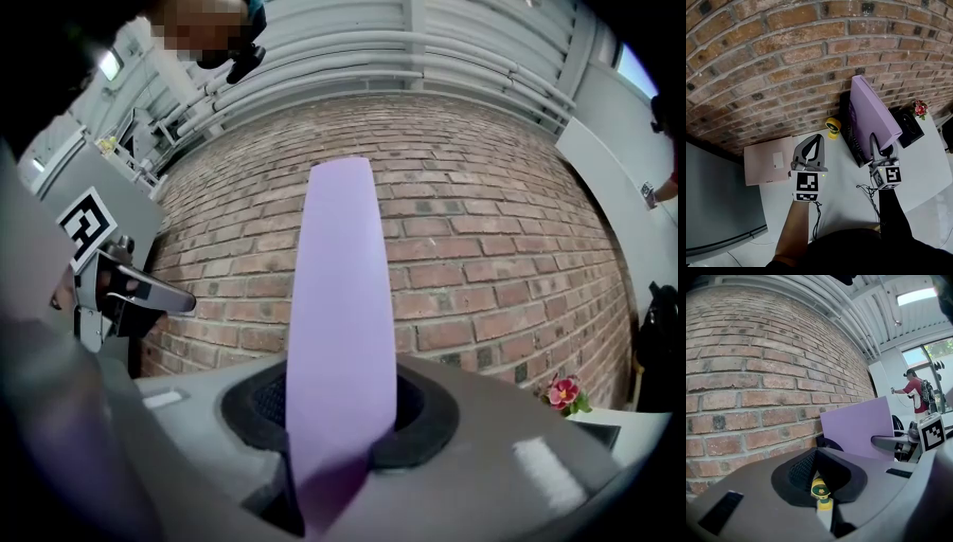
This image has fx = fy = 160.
By my estimate, the point at <412, 152> is 44.1 cm from the camera.
The point at <286, 193> has a depth from the camera of 45.0 cm.
The estimated depth of the point at <467, 210> from the camera is 33.5 cm.
Seen from the camera, the point at <467, 349> lies at a depth of 23.5 cm.
The point at <389, 250> lies at roughly 33.1 cm from the camera.
By my estimate, the point at <415, 146> is 45.4 cm from the camera.
Measured in 3D, the distance from the point at <415, 146> to the point at <412, 152> is 5.3 cm.
The range from the camera to the point at <233, 315> is 33.5 cm.
